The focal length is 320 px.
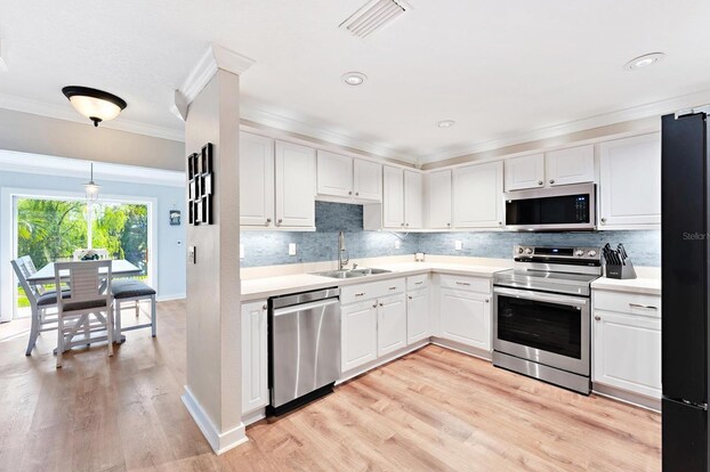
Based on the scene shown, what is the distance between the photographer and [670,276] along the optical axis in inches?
45.1

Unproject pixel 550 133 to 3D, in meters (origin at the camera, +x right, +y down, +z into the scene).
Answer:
(2.02, -1.05, 3.31)

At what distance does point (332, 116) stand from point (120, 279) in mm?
4450

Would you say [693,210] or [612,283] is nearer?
[693,210]

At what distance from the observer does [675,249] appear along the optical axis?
1134mm

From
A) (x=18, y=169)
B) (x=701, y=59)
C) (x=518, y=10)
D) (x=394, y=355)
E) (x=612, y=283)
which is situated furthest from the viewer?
(x=18, y=169)

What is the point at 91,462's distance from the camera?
190cm

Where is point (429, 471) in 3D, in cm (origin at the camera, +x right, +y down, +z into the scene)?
(42, 131, 180)

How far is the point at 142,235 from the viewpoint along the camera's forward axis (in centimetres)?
634

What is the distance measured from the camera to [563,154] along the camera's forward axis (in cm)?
307

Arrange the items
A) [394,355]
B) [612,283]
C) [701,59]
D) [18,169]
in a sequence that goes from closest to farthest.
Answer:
[701,59]
[612,283]
[394,355]
[18,169]

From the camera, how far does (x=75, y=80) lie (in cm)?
230

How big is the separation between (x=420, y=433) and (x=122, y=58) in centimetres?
306

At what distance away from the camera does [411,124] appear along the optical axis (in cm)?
325

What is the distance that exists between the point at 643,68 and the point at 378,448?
119 inches

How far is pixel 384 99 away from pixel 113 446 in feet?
10.0

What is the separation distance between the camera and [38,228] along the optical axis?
17.3 ft

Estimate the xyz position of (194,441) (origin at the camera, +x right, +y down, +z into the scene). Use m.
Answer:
(-1.02, 1.32, 2.09)

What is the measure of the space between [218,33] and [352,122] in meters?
1.58

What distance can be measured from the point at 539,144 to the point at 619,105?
29.7 inches

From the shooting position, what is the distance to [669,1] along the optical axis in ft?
5.01

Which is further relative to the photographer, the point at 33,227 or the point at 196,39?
the point at 33,227
